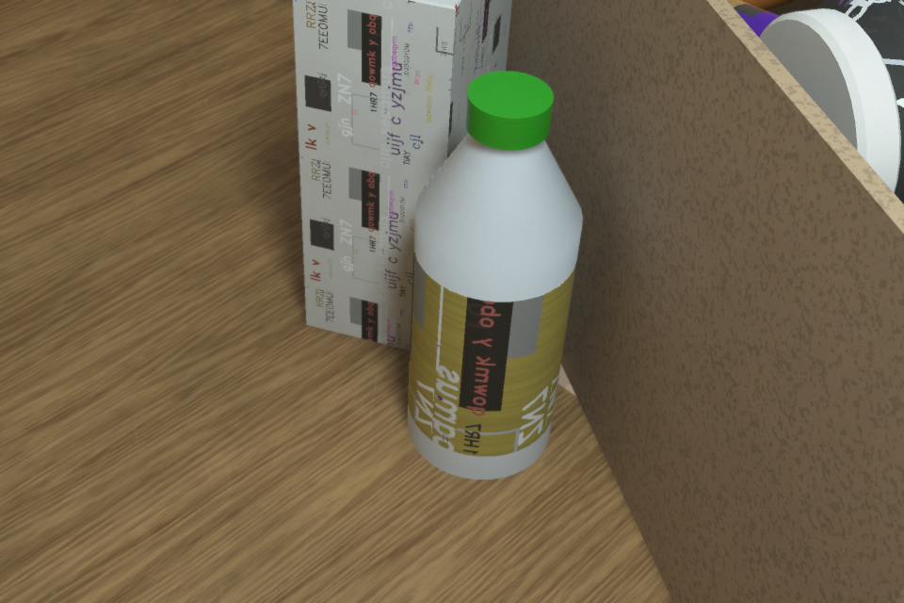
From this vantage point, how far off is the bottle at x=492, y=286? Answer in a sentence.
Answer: That's 0.44m.
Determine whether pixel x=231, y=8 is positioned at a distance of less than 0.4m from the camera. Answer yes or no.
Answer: No.
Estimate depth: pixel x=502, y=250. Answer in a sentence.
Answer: That's 0.43m.
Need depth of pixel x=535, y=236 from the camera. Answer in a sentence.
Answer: Its depth is about 0.44m.
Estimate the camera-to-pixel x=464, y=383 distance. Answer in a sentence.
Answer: Its depth is about 0.48m.
